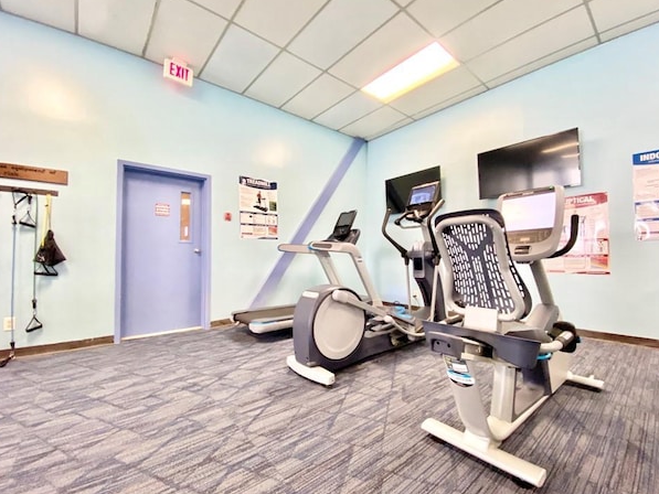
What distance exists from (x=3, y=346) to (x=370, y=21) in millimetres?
4577

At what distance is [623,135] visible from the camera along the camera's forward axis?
2898mm

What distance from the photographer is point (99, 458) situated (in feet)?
4.39

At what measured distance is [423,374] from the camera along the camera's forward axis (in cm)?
224

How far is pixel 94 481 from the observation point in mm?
1199

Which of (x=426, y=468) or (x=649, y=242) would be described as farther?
(x=649, y=242)

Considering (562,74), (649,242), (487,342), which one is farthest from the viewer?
(562,74)

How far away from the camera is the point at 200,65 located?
3.54 meters

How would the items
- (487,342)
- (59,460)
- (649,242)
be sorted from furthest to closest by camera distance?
1. (649,242)
2. (59,460)
3. (487,342)

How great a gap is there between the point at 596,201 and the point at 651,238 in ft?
1.92

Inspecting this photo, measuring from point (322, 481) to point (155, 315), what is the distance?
10.4 feet

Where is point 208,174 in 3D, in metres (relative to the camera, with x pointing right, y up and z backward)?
(-1.60, 0.96, -3.83)

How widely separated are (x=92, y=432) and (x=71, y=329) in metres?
1.95

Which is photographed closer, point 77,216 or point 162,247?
point 77,216

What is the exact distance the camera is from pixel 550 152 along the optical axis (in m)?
3.29

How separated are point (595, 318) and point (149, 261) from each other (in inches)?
204

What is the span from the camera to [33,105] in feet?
9.25

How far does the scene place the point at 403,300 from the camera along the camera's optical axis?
16.2 feet

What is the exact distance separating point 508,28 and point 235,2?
2687 millimetres

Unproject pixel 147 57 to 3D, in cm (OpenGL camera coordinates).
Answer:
(-212, 221, -341)

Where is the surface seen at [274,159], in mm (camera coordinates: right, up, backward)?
(-848, 1362, -4462)

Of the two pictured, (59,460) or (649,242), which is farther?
(649,242)

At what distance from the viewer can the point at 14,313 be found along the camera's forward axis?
8.86ft
